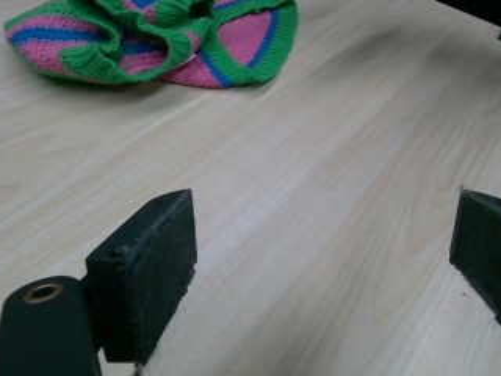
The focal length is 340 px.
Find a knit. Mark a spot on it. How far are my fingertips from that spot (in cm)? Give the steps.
Where the fingertips would meet: at (323, 210), depth ~ 11.4 cm
Knit: at (157, 39), depth ~ 22.4 cm
Forward = object depth - fingertip depth = 22.4 - 11.4 = 11.0 cm
Right of the fingertips ~ -10.0 cm
Down from the fingertips ~ -10.6 cm
Distance = sqrt(forward**2 + right**2 + down**2) = sqrt(11.0**2 + (-10.0)**2 + (-10.6)**2) = 18.3 cm
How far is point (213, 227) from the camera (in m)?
0.165
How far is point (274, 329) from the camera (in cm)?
13.9
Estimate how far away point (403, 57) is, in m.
0.305
